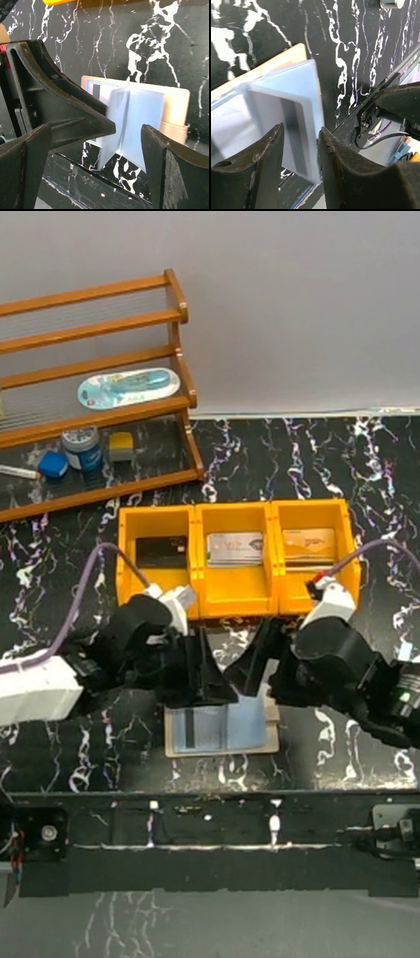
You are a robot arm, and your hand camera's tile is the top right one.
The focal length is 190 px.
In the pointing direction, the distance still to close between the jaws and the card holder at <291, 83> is 0.05m.
